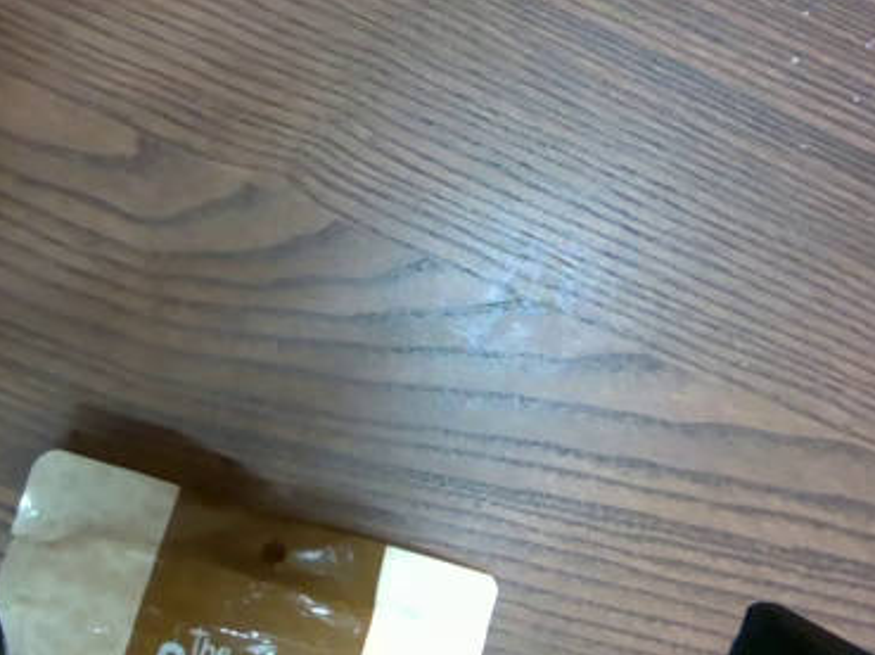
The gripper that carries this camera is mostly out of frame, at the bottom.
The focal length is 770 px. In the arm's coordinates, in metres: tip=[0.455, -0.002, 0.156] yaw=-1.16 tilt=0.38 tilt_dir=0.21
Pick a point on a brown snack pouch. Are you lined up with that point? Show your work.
Brown snack pouch: pixel (245, 646)
Spot straight below the gripper: (314, 427)
Offset right in the picture ≈ -0.021 m
Offset up in the picture ≈ -0.061 m
Picture right, in the arm's axes = (cos(yaw), sin(yaw)) = (cos(-1.16), sin(-1.16)) = (0.399, -0.917)
Picture up, in the arm's axes = (-sin(yaw), cos(yaw)) = (0.917, 0.399)
Move = offset right · picture right + offset up · picture up = -0.021 · (0.399, -0.917) + (-0.061) · (0.917, 0.399) = (-0.064, -0.005) m
Target = tip + move = (0.455, -0.002) + (-0.064, -0.005) = (0.391, -0.007) m
Length of the move = √((-0.064)² + (-0.005)²) = 0.064 m
Lined up (within 0.02 m)? 0.064 ≥ 0.02, so no
